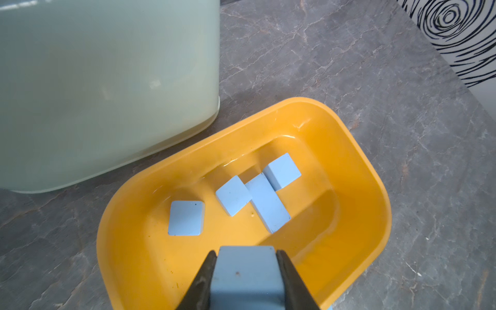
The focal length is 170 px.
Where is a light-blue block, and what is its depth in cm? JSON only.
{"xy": [269, 207], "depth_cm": 19.9}
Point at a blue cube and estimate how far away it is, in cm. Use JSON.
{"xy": [186, 217], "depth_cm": 16.9}
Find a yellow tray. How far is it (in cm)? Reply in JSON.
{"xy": [334, 235], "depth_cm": 20.8}
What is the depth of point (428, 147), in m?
0.289
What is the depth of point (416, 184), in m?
0.267
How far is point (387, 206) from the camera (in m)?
0.173
